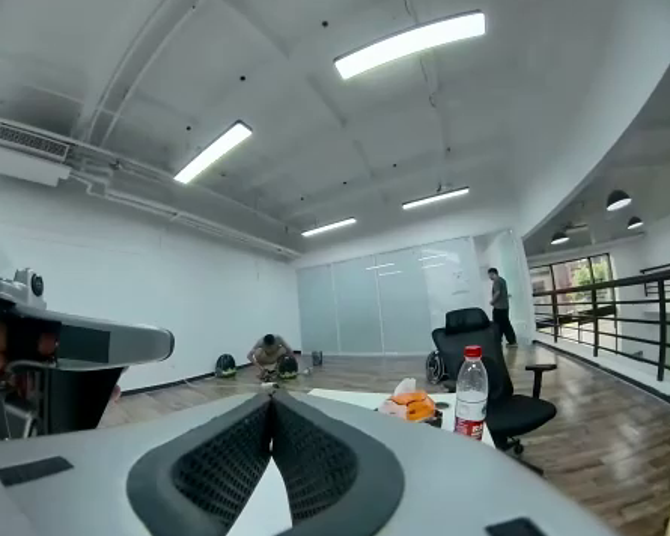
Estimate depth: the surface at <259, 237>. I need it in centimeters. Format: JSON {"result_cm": 492.0}
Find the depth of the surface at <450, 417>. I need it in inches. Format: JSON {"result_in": 22.5}
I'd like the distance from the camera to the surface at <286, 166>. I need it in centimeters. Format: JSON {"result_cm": 397.6}
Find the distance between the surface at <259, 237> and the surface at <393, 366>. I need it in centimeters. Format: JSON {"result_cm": 387.1}
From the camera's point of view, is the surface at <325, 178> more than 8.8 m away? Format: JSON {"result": false}
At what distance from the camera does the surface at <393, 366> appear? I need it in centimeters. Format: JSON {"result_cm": 411.8}
